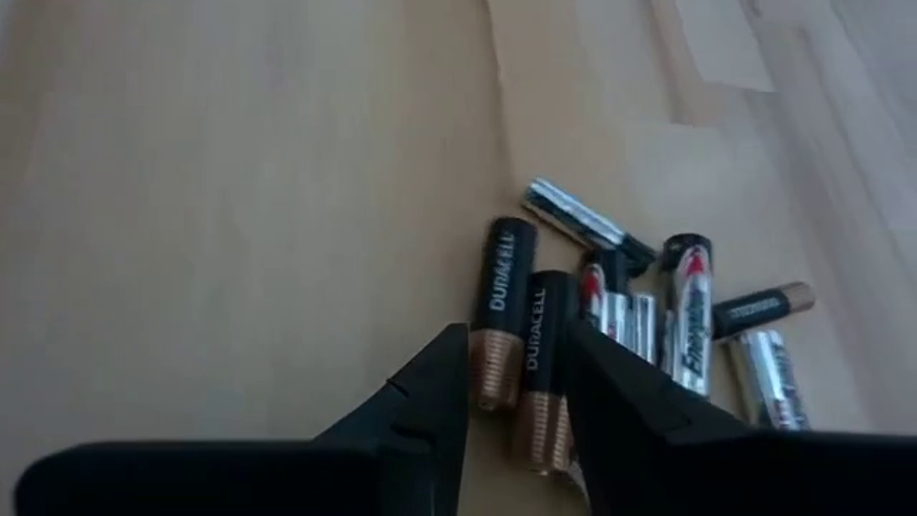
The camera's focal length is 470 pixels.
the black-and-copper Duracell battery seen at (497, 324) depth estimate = 11.2 centimetres.
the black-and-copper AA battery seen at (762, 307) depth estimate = 14.3 centimetres.
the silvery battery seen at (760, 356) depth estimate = 13.5 centimetres.
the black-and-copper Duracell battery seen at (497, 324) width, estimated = 1.2 centimetres.
